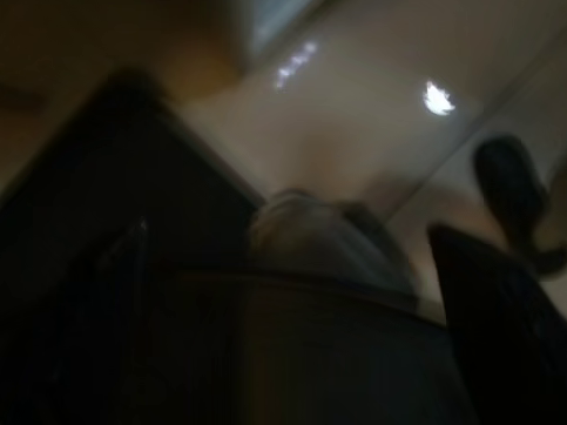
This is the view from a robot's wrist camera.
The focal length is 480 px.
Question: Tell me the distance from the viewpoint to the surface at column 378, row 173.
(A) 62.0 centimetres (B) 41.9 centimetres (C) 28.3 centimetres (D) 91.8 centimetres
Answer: A

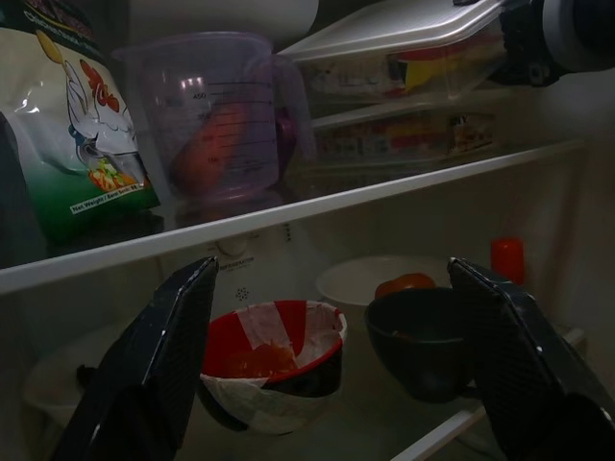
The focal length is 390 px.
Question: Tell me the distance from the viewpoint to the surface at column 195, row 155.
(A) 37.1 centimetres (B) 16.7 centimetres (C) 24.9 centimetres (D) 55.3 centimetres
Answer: C

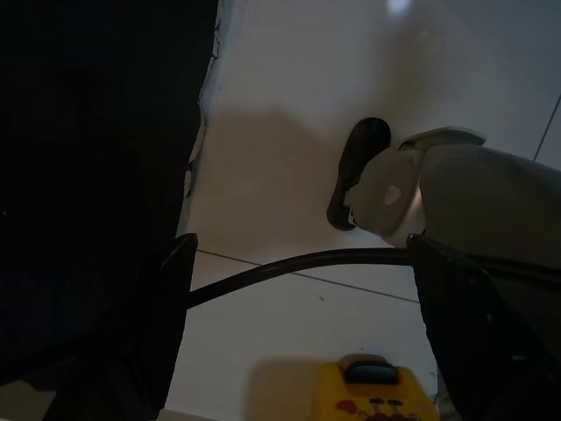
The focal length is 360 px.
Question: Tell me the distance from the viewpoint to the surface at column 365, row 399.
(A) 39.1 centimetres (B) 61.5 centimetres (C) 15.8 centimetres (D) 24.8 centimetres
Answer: B

